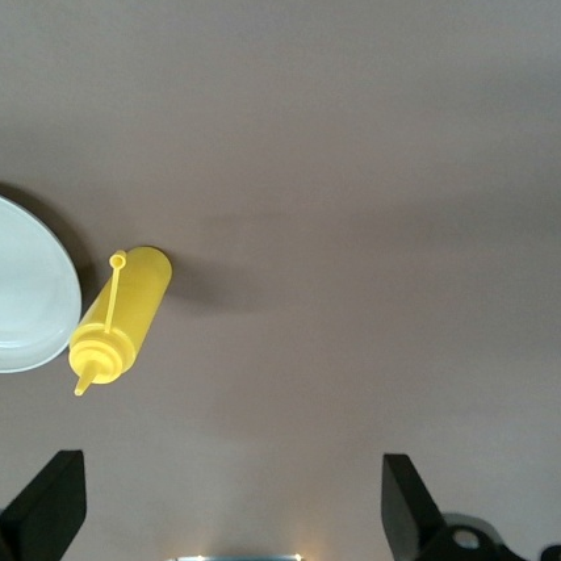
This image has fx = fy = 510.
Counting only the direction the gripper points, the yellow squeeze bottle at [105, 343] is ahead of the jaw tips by 18.0cm.
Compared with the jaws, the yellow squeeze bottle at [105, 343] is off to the left.
